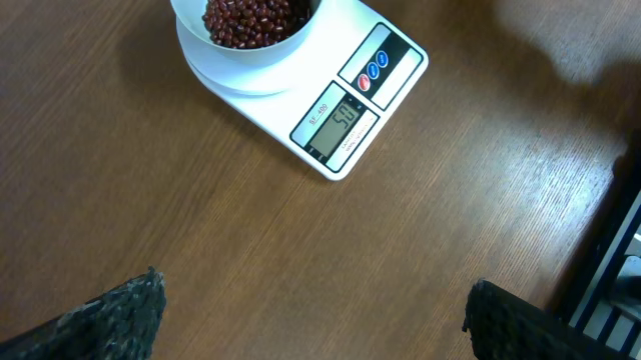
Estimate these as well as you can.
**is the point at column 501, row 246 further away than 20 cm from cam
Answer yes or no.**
Yes

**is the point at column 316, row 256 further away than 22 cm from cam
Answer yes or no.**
Yes

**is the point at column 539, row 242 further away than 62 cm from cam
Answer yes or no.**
No

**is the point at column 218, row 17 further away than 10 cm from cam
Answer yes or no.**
Yes

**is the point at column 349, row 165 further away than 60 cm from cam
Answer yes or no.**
No

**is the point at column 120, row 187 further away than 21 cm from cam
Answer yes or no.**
Yes

